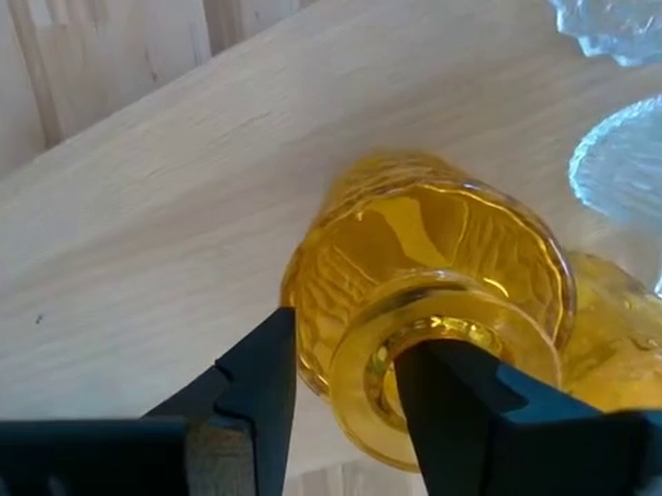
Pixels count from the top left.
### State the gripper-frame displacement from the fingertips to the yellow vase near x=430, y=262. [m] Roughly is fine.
0.02 m to the right, then 0.02 m up, then 0.00 m forward

